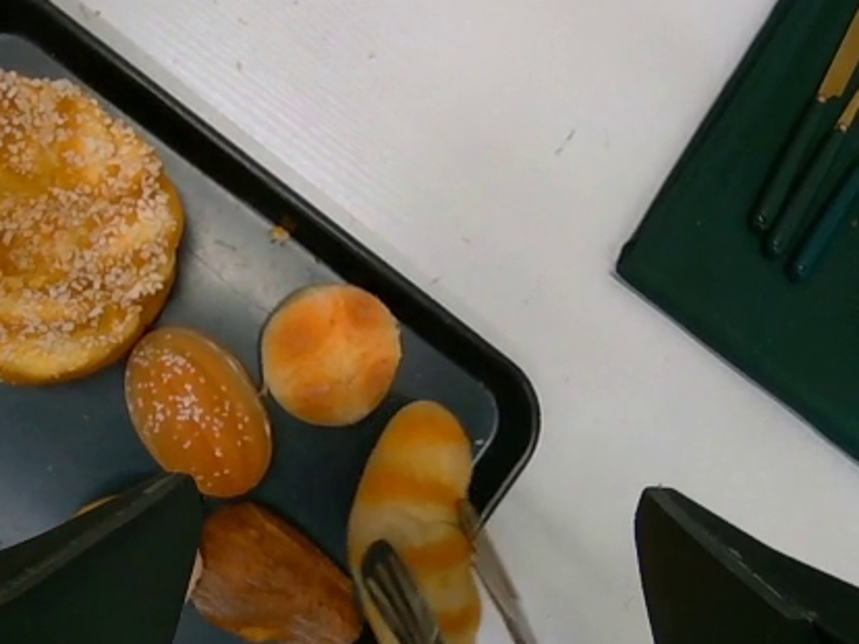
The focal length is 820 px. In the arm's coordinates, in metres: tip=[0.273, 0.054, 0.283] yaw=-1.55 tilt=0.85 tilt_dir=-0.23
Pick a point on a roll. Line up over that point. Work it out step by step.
Roll: pixel (411, 524)
Going straight down, the gripper lands at: (292, 405)
Offset right in the image ~ 0.045 m
Offset up in the image ~ -0.048 m
Image right, in the arm's axes = (cos(yaw), sin(yaw)) = (cos(-1.55), sin(-1.55)) = (0.021, -1.000)
Image up, in the arm's axes = (-sin(yaw), cos(yaw)) = (1.000, 0.021)
Move = offset right * image right + offset up * image up = 0.045 * (0.021, -1.000) + (-0.048) * (1.000, 0.021) = (-0.047, -0.046) m
Goal = tip + move = (0.273, 0.054) + (-0.047, -0.046) = (0.226, 0.008) m
Length of the move = sqrt((-0.047)**2 + (-0.046)**2) = 0.066 m
Lined up before moving (within 0.02 m)? 0.066 >= 0.02, so no
